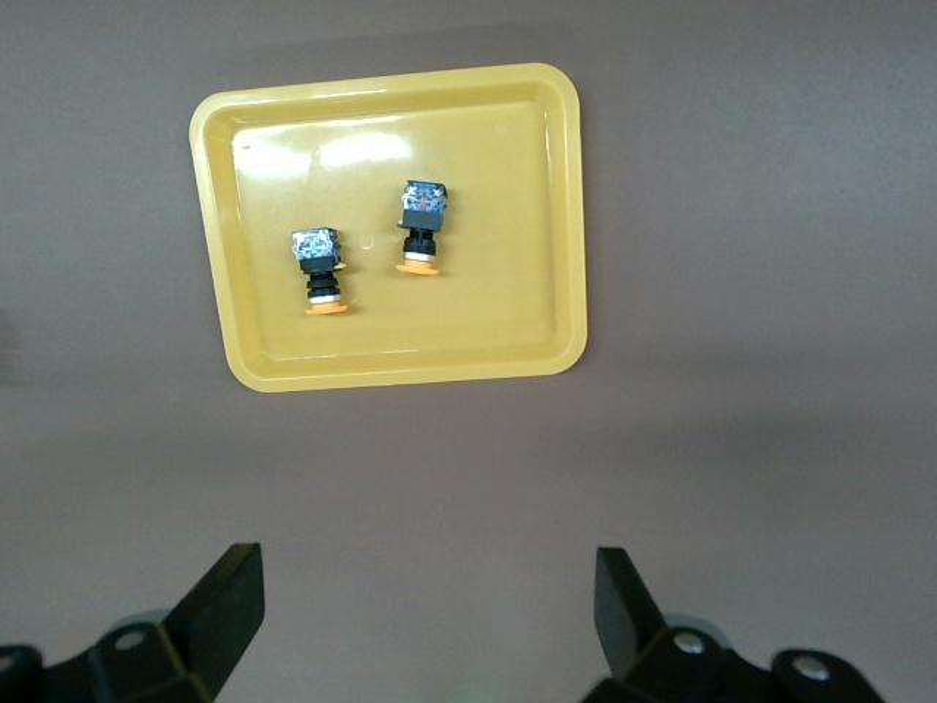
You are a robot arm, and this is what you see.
[request] What is the remaining forward travel for the fingers to reach the yellow tray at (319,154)?
[reply] about 37.6 centimeters
[request] How much should the claw move across and up or down to aim at the yellow tray?
[reply] left 12.4 centimeters, up 19.9 centimeters
